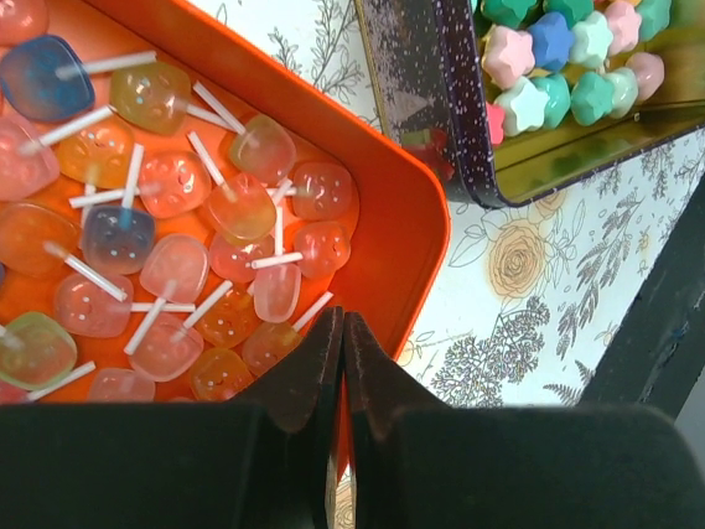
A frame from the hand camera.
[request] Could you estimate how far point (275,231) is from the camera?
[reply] 0.170 meters.
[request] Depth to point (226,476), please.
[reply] 0.030 meters.
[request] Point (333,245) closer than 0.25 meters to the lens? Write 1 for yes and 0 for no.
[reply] 1
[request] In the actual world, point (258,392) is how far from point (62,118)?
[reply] 0.103 meters.
